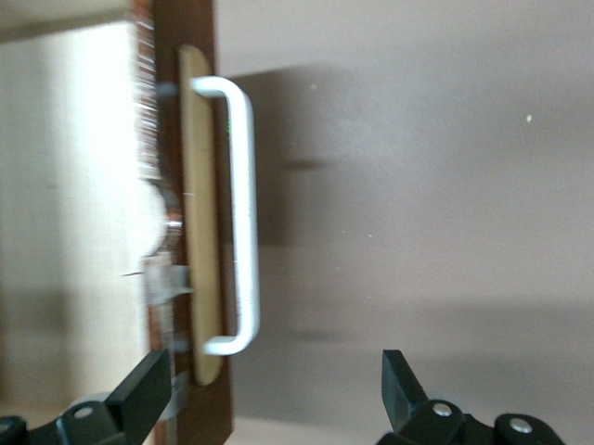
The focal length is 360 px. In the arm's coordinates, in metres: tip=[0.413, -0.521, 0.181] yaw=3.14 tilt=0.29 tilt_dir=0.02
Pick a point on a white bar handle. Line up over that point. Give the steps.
White bar handle: at (209, 85)
Spot straight below the gripper: (346, 273)
Error right in the picture ≈ -0.052 m
Error up in the picture ≈ 0.140 m
Picture right, in the arm's axes = (cos(yaw), sin(yaw)) = (cos(3.14), sin(3.14)) = (-1.000, 0.002)
Picture up, in the arm's axes = (-sin(yaw), cos(yaw)) = (-0.002, -1.000)
Move = error right · picture right + error up · picture up = -0.052 · (-1.000, 0.002) + 0.140 · (-0.002, -1.000) = (0.052, -0.140) m
Goal = tip + move = (0.413, -0.521) + (0.052, -0.140) = (0.465, -0.661) m
Length of the move = √(0.052² + (-0.140)²) = 0.149 m
Lined up to begin with (within 0.02 m)? 0.149 ≥ 0.02, so no
